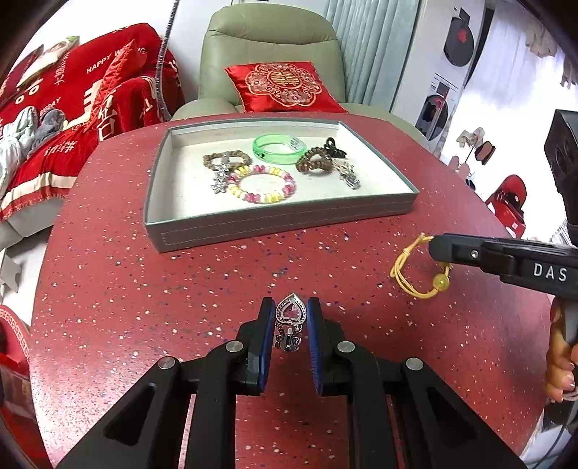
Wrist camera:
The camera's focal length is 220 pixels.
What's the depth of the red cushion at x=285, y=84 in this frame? 27.3 in
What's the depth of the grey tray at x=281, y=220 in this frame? 7.6 in
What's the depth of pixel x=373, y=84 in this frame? 35.8 in
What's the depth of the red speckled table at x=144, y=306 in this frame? 5.6 in
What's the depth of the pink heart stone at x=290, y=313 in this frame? 5.0 in
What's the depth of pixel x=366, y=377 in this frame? 2.4 in
